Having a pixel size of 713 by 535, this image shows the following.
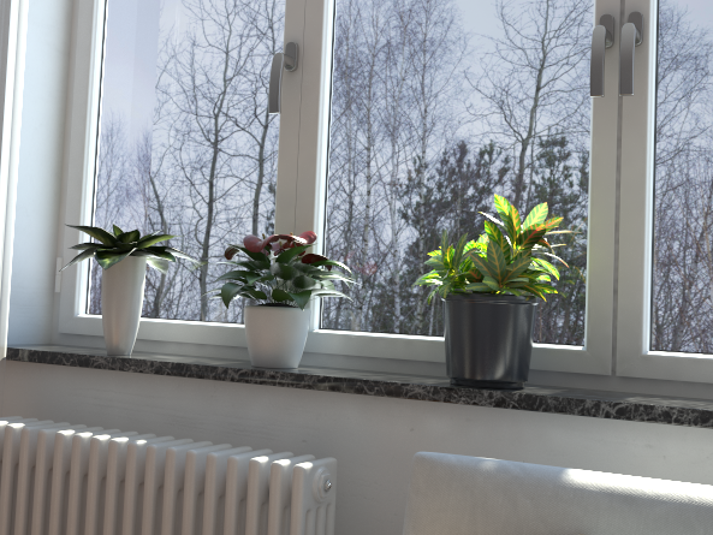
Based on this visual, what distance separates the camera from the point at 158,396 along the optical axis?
2438mm

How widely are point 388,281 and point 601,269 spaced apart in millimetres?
496

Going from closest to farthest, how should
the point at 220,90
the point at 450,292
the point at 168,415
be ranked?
the point at 450,292 → the point at 168,415 → the point at 220,90

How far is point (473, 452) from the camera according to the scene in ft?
6.90

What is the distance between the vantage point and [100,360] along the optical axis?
2.48m

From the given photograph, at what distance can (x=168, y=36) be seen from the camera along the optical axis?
279 centimetres

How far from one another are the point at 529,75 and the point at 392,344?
670 millimetres

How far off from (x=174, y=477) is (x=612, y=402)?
0.86 metres

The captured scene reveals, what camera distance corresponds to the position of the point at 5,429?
2349 millimetres

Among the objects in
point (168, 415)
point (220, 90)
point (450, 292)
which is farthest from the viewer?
point (220, 90)

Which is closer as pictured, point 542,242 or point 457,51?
point 542,242

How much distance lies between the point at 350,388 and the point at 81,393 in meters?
0.74

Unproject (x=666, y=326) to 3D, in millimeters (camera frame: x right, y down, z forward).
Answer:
(623, 117, 2206)

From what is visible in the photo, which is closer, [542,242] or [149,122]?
[542,242]

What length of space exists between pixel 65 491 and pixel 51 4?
1.33 metres

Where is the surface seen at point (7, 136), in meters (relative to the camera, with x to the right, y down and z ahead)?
(-0.86, -0.32, 2.57)

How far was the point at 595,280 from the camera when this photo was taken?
223cm

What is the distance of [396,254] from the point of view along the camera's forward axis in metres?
2.48

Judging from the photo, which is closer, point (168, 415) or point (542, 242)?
point (542, 242)

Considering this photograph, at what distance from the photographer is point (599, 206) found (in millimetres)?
2236

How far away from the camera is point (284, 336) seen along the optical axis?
2345mm

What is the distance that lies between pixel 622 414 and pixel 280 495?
2.12 feet

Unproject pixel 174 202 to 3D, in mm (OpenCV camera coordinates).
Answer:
(-475, -169, 2759)
